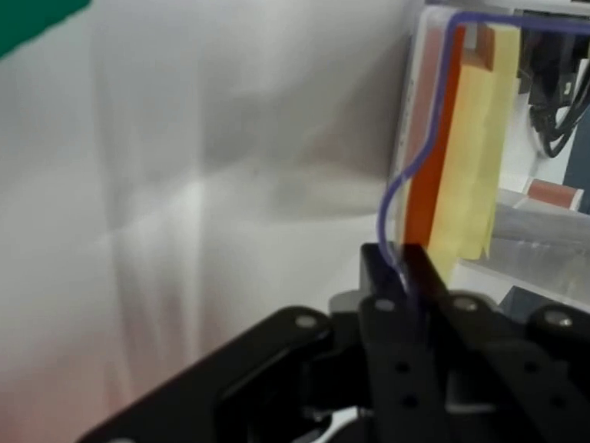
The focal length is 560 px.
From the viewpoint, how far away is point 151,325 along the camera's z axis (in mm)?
174

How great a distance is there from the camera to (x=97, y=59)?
0.128 m

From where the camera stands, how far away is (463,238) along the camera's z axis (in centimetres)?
19.7

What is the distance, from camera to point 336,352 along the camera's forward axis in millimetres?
120

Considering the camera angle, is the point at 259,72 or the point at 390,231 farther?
the point at 390,231

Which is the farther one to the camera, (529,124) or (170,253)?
(529,124)

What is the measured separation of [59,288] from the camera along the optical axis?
0.464 feet

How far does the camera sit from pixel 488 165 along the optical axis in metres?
0.189

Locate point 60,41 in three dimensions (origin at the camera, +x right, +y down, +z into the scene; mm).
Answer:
(-50, -38, 120)

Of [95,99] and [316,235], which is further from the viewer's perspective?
[316,235]

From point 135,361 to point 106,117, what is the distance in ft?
0.255

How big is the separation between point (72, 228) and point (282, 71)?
8.4 cm

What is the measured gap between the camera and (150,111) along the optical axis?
14.5 centimetres

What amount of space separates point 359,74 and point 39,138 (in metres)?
0.135

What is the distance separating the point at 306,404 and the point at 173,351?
77 millimetres

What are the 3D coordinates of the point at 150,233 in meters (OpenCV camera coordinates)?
(-0.041, 0.003, 0.160)

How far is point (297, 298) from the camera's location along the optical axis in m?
0.243

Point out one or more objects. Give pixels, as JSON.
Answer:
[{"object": "clear plastic container", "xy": [551, 3]}]
